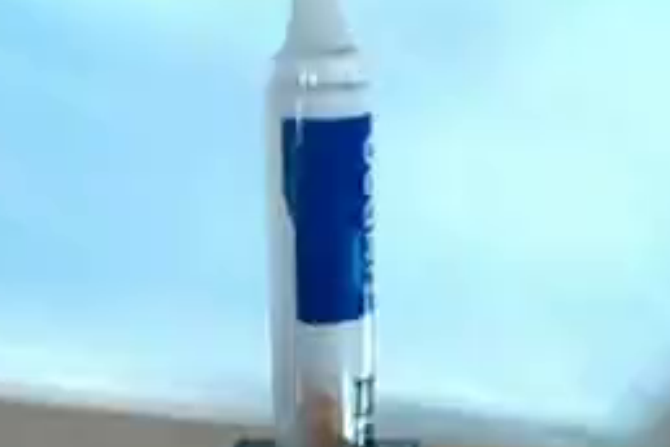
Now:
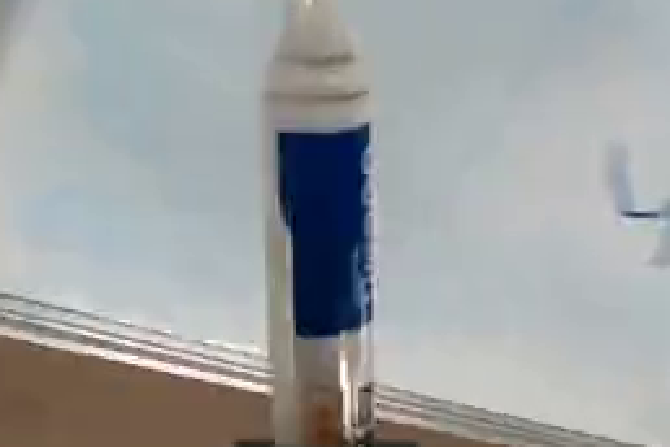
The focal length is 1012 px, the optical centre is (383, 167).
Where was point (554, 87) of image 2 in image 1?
[468, 55]
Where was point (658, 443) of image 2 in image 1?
[568, 419]
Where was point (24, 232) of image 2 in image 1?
out of view
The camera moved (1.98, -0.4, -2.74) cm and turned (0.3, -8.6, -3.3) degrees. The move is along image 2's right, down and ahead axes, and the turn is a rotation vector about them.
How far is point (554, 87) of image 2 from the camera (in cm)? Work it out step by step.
In image 1: (468, 55)
Lens distortion: small
Corrected for the turn = (468, 55) rotated by (-0.3, 8.6, 3.3) degrees = (630, 67)
Disparity in x = 630 - 554 = 76 px
Pixels from centre = 630 - 383 = 247 px
Depth = (focal length × move right - pixels from centre × move ahead) / disparity = (1012 × 1.98 - 247 × (-2.74)) / 76 = (2003.76 - (-676.78)) / 76 = 2680.54 / 76 = 35.3 cm
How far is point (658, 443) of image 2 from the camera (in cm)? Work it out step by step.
In image 1: (568, 419)
Lens distortion: small
Corrected for the turn = (568, 419) rotated by (-0.3, 8.6, 3.3) degrees = (715, 450)
Disparity in x = 715 - 658 = 57 px
Pixels from centre = 715 - 383 = 332 px
Depth = (focal length × move right - pixels from centre × move ahead) / disparity = (1012 × 1.98 - 332 × (-2.74)) / 57 = (2003.76 - (-909.68)) / 57 = 2913.44 / 57 = 51.1 cm
